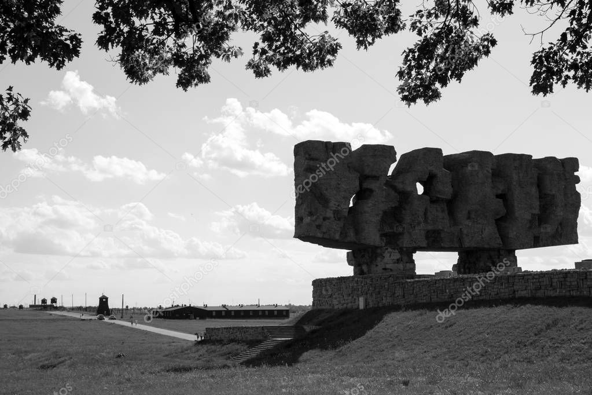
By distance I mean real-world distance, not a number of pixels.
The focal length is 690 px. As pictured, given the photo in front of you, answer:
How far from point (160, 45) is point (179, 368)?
19918 mm

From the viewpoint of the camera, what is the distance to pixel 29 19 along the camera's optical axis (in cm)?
1348

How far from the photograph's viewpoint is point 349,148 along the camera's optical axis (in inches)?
1427

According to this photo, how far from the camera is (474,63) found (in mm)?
15312

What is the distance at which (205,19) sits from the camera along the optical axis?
52.9 feet

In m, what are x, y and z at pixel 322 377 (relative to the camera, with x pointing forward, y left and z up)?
(23.12, -0.90, -6.08)

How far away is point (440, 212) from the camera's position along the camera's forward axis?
38.8 m

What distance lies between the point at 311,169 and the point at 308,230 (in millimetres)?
3076

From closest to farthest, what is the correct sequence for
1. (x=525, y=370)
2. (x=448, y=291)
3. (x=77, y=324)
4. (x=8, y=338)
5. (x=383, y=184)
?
(x=525, y=370) → (x=448, y=291) → (x=383, y=184) → (x=8, y=338) → (x=77, y=324)

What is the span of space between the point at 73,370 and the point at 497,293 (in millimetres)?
20482

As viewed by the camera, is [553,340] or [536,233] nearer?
[553,340]

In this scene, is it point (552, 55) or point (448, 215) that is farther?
point (448, 215)

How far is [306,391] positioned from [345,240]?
53.7ft

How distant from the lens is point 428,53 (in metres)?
15.3

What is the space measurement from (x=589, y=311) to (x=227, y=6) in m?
16.2

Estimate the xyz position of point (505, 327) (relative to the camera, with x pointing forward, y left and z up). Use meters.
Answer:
(24.75, -7.56, -4.69)

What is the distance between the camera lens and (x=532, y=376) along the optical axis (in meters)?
19.5

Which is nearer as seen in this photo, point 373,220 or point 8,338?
point 373,220

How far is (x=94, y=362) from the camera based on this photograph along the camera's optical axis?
3675 centimetres

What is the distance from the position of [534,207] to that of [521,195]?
123 centimetres

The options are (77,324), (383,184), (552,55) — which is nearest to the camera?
(552,55)

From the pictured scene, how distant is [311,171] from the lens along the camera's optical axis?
34.7m

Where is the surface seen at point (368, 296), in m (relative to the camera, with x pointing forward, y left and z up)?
(36.28, -3.83, -5.22)
